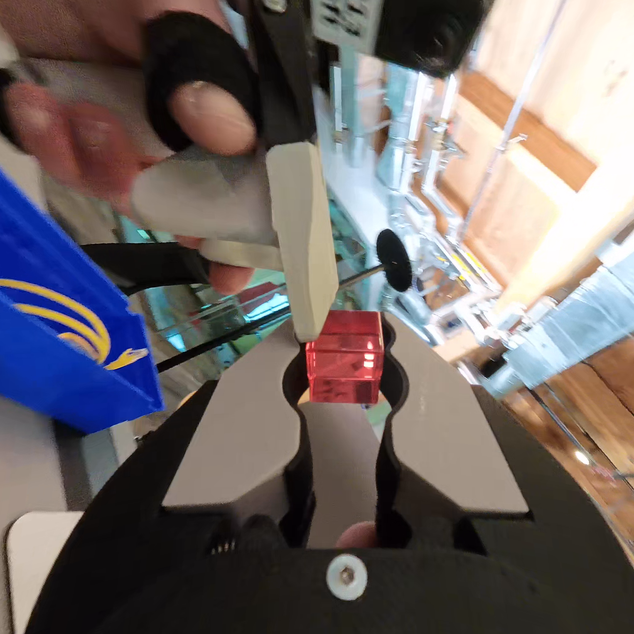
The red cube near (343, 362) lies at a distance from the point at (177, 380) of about 3794 mm.
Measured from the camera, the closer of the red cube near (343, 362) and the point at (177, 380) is the red cube near (343, 362).
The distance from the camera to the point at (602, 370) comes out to 2669 mm.
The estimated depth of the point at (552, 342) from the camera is 2008 mm.
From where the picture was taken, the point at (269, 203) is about 104 mm away.
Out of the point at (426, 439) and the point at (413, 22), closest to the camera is the point at (426, 439).
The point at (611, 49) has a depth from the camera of 1936 mm.
